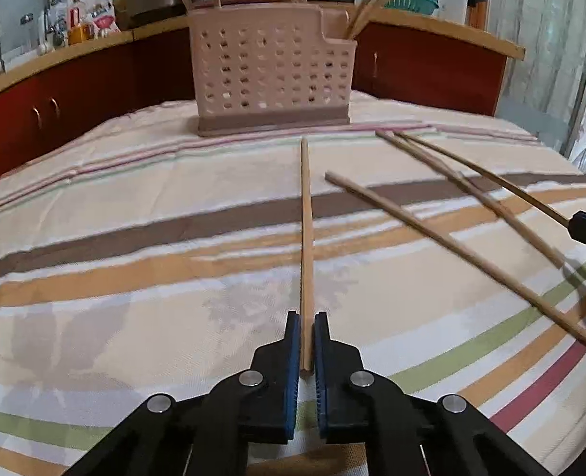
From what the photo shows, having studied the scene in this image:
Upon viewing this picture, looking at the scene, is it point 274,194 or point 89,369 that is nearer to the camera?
point 89,369

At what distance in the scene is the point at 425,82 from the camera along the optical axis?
1.985ft

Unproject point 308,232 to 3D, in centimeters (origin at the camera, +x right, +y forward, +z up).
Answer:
(1.0, 18.3, 0.3)

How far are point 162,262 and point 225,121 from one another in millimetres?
202

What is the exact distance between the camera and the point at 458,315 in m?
0.14

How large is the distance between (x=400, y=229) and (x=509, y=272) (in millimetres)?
84

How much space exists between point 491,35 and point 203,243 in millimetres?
760

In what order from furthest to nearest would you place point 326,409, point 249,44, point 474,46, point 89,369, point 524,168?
point 474,46 > point 524,168 > point 249,44 > point 89,369 > point 326,409

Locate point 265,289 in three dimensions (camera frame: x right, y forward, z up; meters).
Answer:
(-0.014, 0.151, -0.027)

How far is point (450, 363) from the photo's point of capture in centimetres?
11.5

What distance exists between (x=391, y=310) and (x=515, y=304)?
0.277 ft

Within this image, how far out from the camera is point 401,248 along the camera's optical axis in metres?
0.17

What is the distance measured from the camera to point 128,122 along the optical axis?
42.9 centimetres

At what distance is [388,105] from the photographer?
0.40 m

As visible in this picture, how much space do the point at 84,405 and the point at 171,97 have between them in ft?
3.14

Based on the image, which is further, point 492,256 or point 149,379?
point 492,256

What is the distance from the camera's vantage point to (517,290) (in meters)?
0.14

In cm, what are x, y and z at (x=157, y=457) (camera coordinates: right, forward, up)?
(-3.0, 4.5, -4.6)

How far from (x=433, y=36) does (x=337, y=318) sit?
0.71 meters

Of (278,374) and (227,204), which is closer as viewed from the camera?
(278,374)

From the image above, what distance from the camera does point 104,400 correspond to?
0.10m

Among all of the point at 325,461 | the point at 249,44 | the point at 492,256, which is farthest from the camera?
the point at 249,44

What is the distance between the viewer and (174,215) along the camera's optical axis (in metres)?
0.20
